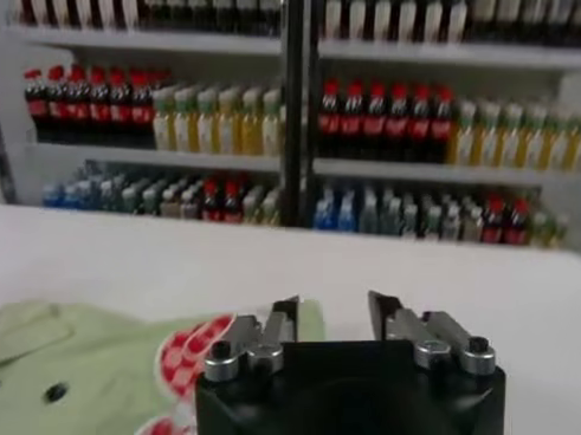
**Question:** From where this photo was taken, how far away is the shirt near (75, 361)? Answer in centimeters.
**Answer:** 33.9 cm

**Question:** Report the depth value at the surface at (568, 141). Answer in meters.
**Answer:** 1.124 m

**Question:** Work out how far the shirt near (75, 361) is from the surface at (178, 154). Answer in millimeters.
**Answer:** 1067 mm

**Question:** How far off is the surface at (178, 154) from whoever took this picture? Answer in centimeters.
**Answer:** 133.6 cm

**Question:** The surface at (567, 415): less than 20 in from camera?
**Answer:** yes

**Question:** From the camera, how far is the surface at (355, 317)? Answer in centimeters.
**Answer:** 39.4 cm

